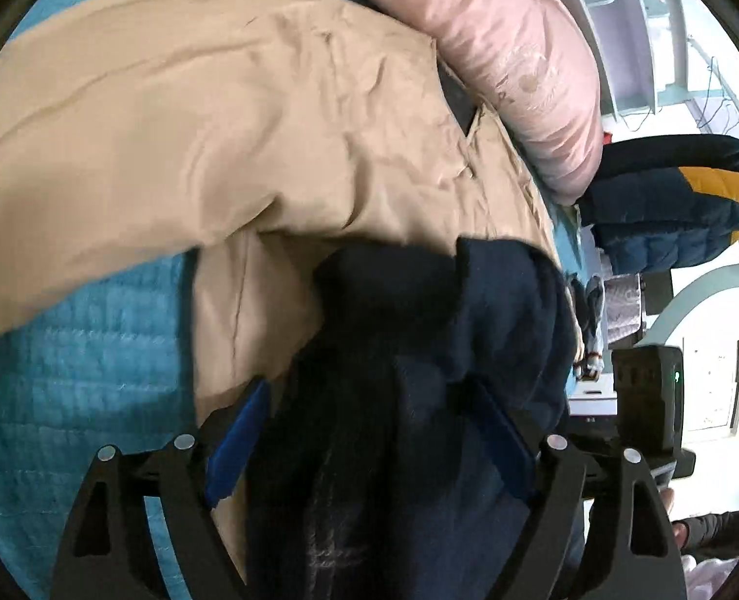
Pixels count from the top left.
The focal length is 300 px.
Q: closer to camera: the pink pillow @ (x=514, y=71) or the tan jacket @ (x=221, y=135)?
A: tan jacket
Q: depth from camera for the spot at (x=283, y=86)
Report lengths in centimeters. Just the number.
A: 12.4
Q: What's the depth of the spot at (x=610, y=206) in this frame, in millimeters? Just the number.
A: 488
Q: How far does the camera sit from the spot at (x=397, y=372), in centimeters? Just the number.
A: 10.0
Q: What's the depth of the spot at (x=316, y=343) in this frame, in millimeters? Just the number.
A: 123
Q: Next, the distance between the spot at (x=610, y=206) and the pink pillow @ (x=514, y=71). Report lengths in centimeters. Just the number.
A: 40.6
